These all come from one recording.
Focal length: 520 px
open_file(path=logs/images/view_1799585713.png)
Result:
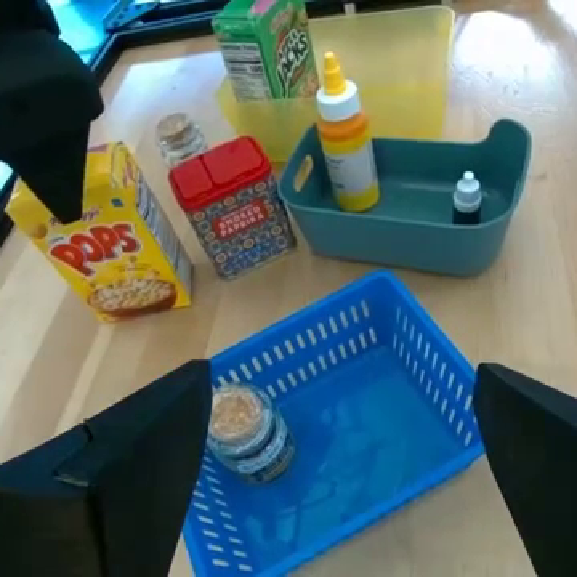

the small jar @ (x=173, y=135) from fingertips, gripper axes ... Left by 11 cm, up by 3 cm and forward by 35 cm
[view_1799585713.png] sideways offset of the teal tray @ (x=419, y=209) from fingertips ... Right by 8 cm
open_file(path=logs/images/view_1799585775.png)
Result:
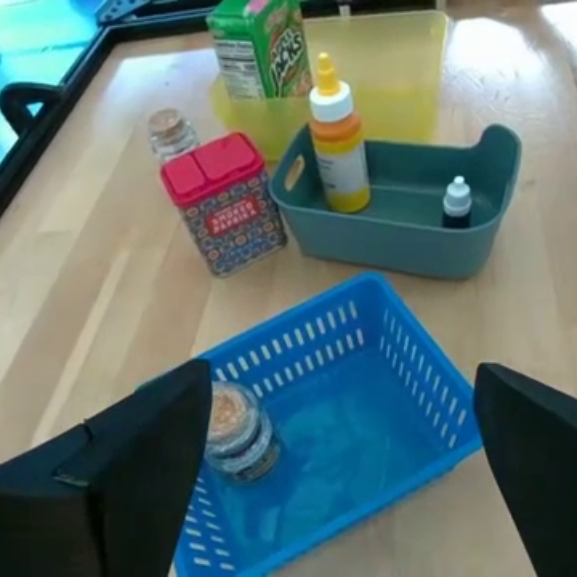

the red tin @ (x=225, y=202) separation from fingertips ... 25 cm
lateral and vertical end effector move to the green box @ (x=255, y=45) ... Left by 4 cm and up by 10 cm
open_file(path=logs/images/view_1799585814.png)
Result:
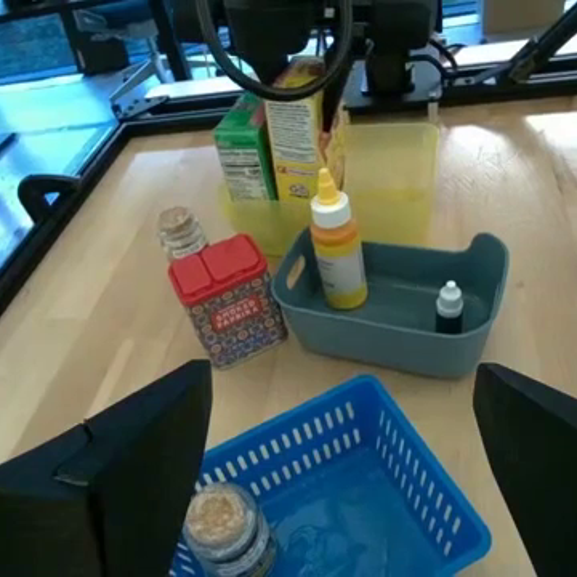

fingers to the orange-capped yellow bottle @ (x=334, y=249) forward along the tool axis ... 27 cm
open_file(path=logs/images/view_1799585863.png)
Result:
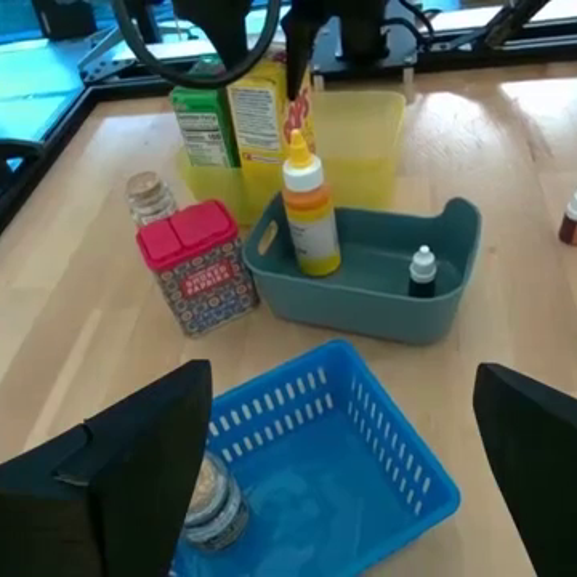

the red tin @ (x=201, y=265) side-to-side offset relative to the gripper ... Left by 7 cm
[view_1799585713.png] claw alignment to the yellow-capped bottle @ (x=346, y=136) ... Right by 2 cm and up by 4 cm
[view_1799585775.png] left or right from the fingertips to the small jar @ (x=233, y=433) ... Left
